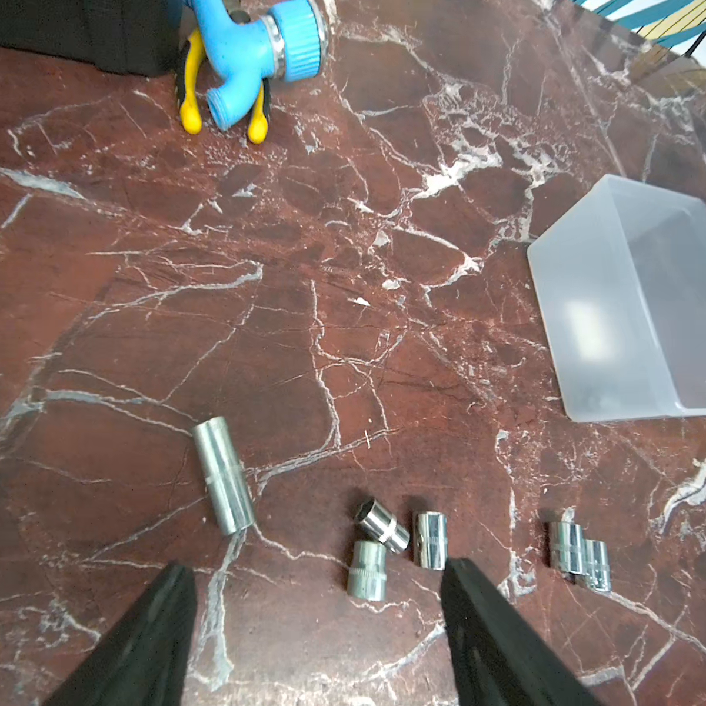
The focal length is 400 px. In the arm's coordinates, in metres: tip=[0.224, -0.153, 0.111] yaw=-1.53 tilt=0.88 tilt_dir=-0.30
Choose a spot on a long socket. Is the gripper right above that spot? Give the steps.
Long socket: at (222, 482)
Where the gripper would land: (235, 541)
Offset right in the image ≈ -0.010 m
Offset up in the image ≈ 0.024 m
Image right, in the arm's axes = (cos(yaw), sin(yaw)) = (cos(-1.53), sin(-1.53)) = (0.041, -0.999)
Image up, in the arm's axes = (-sin(yaw), cos(yaw)) = (0.999, 0.041)
Move = offset right × image right + offset up × image up = -0.010 × (0.041, -0.999) + 0.024 × (0.999, 0.041) = (0.024, 0.011) m
Goal = tip + move = (0.224, -0.153) + (0.024, 0.011) = (0.248, -0.142) m
Distance to move = √(0.024² + 0.011²) = 0.026 m
Lined up (within 0.02 m)? 0.026 ≥ 0.02, so no
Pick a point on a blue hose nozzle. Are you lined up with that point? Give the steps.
Blue hose nozzle: at (255, 50)
Where the gripper would land: (235, 541)
Offset right in the image ≈ -0.012 m, after correcting for the viewing angle (in raw pixels, the point is right of the landing spot)
Offset up in the image ≈ 0.246 m
Image right, in the arm's axes = (cos(yaw), sin(yaw)) = (cos(-1.53), sin(-1.53)) = (0.041, -0.999)
Image up, in the arm's axes = (-sin(yaw), cos(yaw)) = (0.999, 0.041)
Move = offset right × image right + offset up × image up = -0.012 × (0.041, -0.999) + 0.246 × (0.999, 0.041) = (0.245, 0.022) m
Goal = tip + move = (0.224, -0.153) + (0.245, 0.022) = (0.469, -0.131) m
Distance to move = √(0.245² + 0.022²) = 0.246 m
Lined up (within 0.02 m)? 0.246 ≥ 0.02, so no
